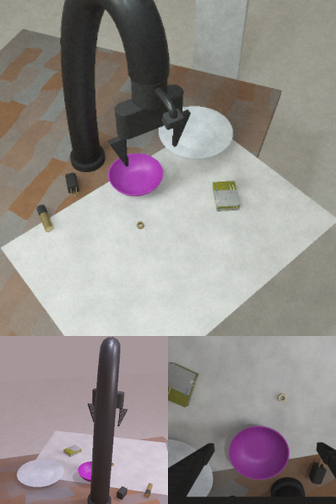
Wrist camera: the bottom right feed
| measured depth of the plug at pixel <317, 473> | 0.388m. |
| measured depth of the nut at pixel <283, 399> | 0.363m. |
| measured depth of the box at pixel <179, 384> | 0.353m. |
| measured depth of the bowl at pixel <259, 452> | 0.411m. |
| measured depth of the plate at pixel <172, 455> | 0.428m. |
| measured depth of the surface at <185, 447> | 0.408m. |
